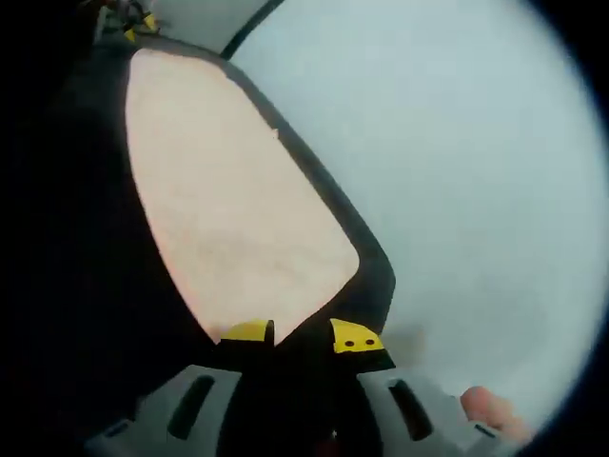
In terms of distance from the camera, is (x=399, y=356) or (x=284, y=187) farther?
(x=399, y=356)

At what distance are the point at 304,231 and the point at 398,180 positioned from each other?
35.0 cm

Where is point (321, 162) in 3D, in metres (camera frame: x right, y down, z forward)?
(0.053, -0.205, 0.596)

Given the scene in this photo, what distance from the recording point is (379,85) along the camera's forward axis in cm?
45.4

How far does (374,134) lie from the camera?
50.7 cm

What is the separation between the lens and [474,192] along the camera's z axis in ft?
1.244

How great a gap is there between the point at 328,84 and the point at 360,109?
5.85 inches

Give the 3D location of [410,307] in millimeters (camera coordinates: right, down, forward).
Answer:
(337, 251, 534)

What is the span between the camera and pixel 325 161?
1.987 ft

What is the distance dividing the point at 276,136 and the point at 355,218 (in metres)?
0.293

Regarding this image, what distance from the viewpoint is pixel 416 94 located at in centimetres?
40.5

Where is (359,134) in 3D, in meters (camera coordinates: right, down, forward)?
(0.163, -0.276, 0.530)

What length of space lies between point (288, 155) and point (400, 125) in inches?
12.81

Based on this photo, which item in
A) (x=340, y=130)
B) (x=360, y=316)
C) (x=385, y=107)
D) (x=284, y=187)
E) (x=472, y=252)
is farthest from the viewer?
(x=340, y=130)

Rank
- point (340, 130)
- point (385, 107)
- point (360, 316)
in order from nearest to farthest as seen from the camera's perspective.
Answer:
point (360, 316)
point (385, 107)
point (340, 130)

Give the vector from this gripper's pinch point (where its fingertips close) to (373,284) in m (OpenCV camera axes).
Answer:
(0.132, 0.060, 0.259)

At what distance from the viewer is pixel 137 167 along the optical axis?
0.148 meters

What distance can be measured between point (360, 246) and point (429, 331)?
0.419 metres

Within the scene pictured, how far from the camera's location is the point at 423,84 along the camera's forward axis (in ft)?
1.249

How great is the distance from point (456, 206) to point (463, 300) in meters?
0.283

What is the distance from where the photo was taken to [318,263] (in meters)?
0.287

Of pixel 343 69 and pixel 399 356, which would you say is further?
pixel 399 356

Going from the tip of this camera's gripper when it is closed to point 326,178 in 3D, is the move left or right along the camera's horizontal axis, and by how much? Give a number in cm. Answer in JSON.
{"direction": "right", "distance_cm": 5.2}

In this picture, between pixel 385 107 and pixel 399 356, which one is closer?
pixel 385 107

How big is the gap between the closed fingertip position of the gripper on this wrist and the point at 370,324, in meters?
0.226

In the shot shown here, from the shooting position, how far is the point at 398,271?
21.42 inches

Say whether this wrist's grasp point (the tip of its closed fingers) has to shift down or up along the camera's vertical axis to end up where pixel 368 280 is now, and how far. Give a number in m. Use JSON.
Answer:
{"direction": "down", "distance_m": 0.048}
